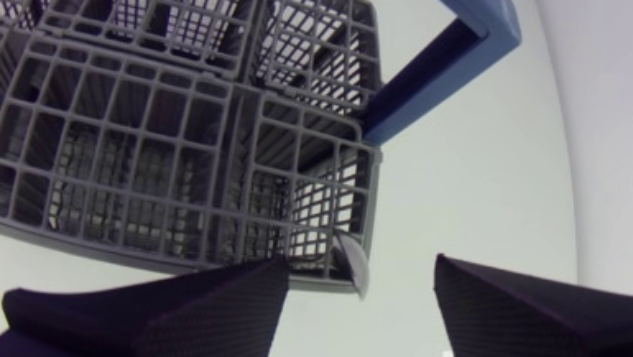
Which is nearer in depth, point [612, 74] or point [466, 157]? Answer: Point [466, 157], by the look of it.
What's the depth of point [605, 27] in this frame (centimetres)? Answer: It's about 42.9 cm away.
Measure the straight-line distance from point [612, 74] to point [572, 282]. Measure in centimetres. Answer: Just about 32.0 cm.
